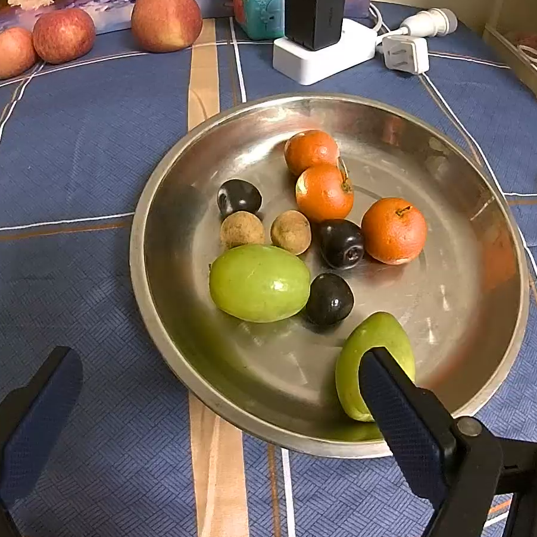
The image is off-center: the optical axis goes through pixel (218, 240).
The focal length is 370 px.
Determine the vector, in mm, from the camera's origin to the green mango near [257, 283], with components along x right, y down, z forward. [18, 15, 169]
